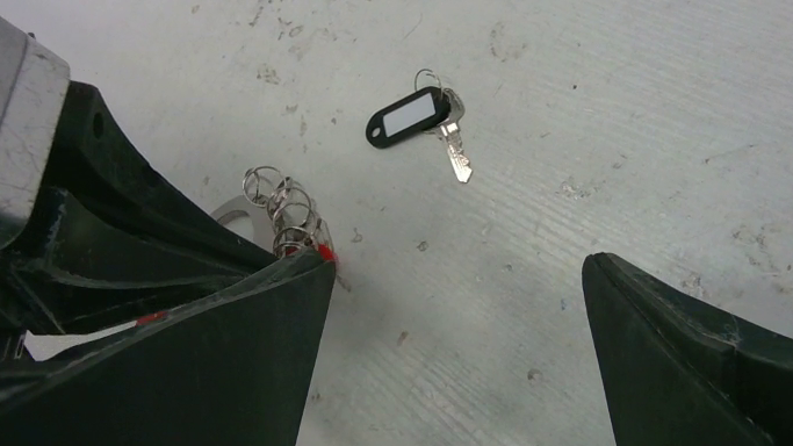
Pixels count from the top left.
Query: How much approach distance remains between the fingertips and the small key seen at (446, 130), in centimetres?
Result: Approx. 11 centimetres
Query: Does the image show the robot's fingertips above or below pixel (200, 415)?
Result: Above
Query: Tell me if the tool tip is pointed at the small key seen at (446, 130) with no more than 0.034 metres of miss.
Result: Nope
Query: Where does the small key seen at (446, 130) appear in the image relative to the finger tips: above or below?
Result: Above
